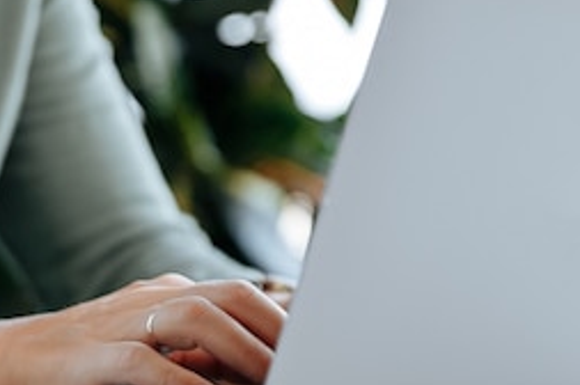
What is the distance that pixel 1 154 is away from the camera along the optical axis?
173 cm

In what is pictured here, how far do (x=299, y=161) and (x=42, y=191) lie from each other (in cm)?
96

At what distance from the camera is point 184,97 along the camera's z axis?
2.64 meters

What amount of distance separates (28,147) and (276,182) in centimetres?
95

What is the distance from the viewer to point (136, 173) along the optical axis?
179 centimetres

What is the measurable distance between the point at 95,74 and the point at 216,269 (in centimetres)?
31

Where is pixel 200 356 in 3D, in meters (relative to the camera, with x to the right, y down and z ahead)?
(-0.05, 0.09, 1.11)

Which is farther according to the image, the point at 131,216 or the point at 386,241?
the point at 131,216

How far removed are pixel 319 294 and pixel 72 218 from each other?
3.15ft

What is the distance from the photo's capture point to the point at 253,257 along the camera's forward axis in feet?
8.75

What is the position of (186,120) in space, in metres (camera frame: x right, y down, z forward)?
(-0.13, -0.09, 2.60)

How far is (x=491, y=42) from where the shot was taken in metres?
0.86

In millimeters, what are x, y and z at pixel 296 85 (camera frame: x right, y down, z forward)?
(11, -170, 3225)

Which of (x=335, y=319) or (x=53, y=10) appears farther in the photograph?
(x=53, y=10)

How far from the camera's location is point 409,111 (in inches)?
33.0

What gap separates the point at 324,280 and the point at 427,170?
0.23ft

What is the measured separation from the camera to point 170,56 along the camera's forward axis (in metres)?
2.64

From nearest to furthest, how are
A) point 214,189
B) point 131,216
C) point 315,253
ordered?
point 315,253
point 131,216
point 214,189

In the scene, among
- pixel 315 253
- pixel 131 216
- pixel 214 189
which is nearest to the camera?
pixel 315 253

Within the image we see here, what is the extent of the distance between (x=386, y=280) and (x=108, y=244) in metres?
0.89

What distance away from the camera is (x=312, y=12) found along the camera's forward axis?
3265mm

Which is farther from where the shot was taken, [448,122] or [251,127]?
[251,127]

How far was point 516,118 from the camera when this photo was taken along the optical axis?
90 centimetres
